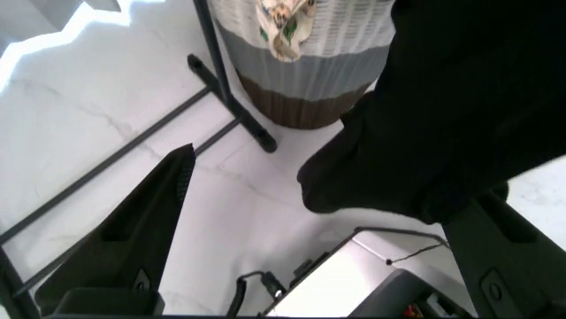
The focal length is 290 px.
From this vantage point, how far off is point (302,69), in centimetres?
around 58.6 cm
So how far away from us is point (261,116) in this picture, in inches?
around 34.0 in
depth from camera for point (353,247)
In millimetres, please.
around 513 mm
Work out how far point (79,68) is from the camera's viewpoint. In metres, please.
around 0.903 m
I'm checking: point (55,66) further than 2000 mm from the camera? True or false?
false
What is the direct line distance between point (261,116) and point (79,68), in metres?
around 0.605 m
